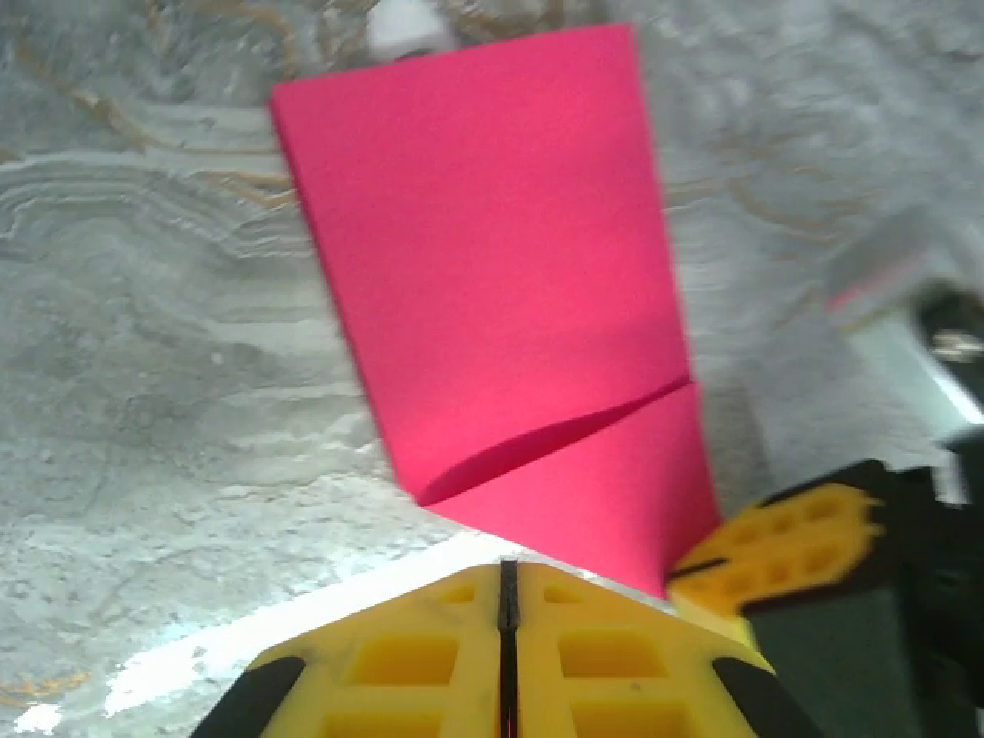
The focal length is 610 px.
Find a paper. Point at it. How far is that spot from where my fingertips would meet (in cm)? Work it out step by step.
Where the fingertips would meet: pixel (508, 596), depth ≈ 9.3 cm
Paper: pixel (477, 183), depth ≈ 14.7 cm
Ahead = object depth - fingertip depth = 14.7 - 9.3 = 5.4 cm
Right of the fingertips ≈ -0.7 cm
Down from the fingertips ≈ -8.0 cm
Total distance = √(ahead² + right² + down²) = √(5.4² + (-0.7)² + (-8.0)²) = 9.7 cm
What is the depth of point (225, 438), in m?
0.14
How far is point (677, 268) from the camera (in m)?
0.18
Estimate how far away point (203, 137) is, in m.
0.13
